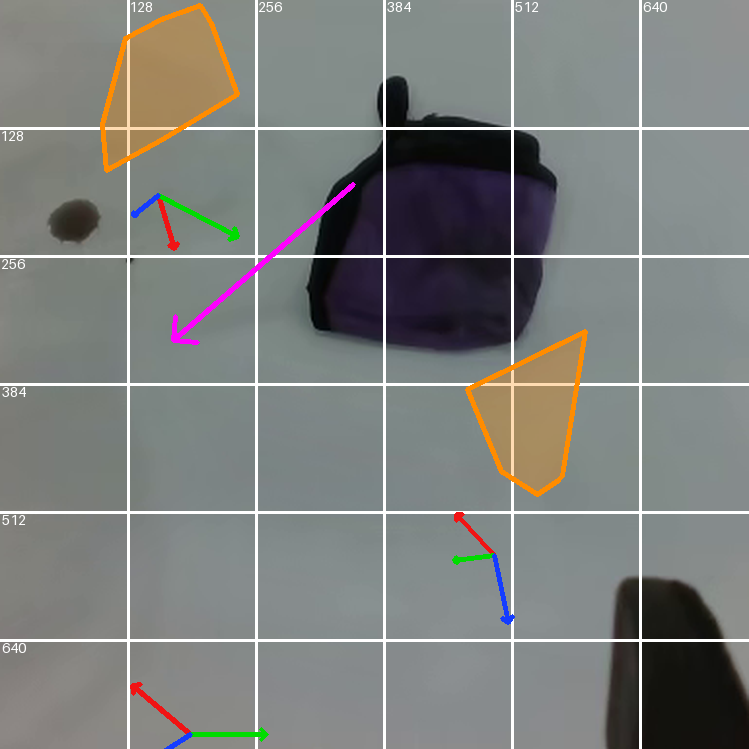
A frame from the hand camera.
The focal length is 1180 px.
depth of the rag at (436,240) 55.2 cm.
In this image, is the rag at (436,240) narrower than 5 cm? No.
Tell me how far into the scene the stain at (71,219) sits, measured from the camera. 59.4 cm.
